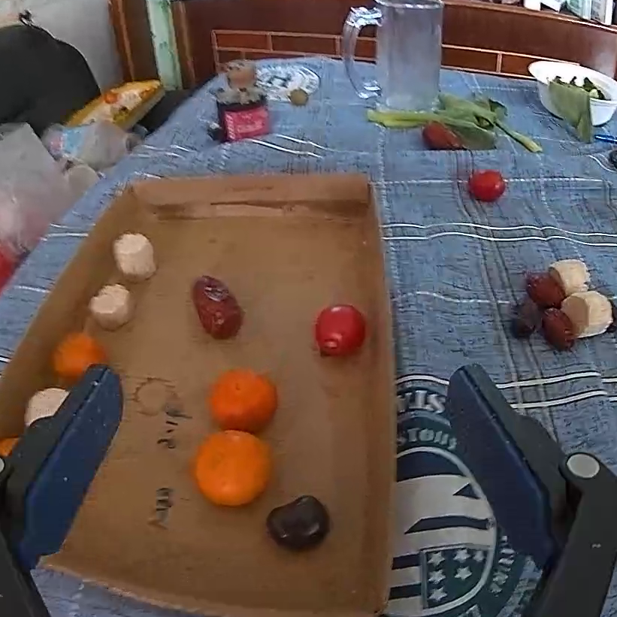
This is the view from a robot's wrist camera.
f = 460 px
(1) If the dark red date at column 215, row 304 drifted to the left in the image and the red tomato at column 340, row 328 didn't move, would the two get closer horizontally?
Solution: no
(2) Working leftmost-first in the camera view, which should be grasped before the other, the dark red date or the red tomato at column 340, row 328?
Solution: the dark red date
